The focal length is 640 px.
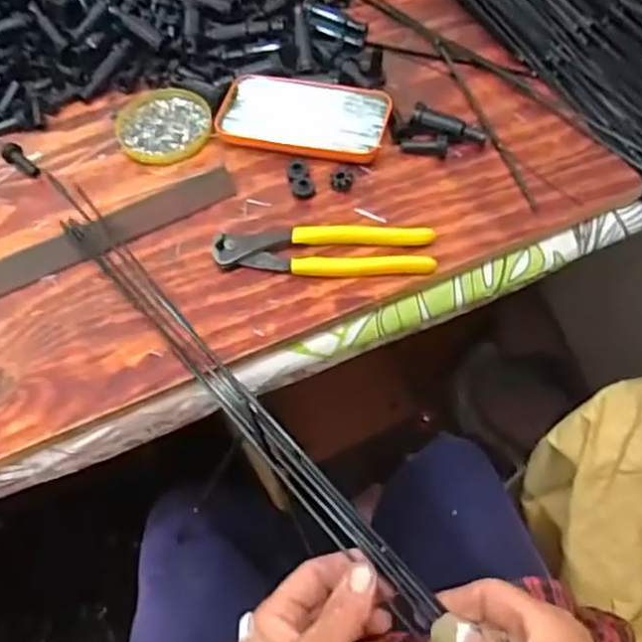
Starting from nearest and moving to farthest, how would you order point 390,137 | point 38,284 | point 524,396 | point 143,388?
point 143,388 → point 38,284 → point 390,137 → point 524,396

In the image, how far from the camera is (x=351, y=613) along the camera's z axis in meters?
0.363

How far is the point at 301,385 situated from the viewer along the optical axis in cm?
128.4

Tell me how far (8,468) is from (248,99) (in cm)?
36.0

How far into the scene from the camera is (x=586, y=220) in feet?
1.718

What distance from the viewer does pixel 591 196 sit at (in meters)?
0.520

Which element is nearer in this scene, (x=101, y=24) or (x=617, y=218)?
(x=617, y=218)

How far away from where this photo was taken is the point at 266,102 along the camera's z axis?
570 mm

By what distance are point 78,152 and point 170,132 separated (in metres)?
0.084

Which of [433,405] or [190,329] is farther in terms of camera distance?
[433,405]

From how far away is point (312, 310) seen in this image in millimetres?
469

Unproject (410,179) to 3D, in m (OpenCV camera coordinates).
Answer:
(0.074, -0.117, 0.532)

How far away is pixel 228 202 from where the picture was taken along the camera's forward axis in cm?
52.9

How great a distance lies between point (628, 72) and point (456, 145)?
0.564ft

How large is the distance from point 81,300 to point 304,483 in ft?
0.724

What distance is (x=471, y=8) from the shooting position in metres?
0.641

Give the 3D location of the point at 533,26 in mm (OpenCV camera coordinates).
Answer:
(202, -281, 611)

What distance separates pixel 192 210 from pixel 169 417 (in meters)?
0.169

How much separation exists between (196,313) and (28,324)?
12.7 cm

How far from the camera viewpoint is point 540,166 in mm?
539

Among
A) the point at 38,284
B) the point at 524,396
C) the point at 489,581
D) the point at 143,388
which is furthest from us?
the point at 524,396

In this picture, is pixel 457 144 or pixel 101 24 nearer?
pixel 457 144

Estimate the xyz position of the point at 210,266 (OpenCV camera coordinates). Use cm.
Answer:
(-8.6, -4.2, 49.7)
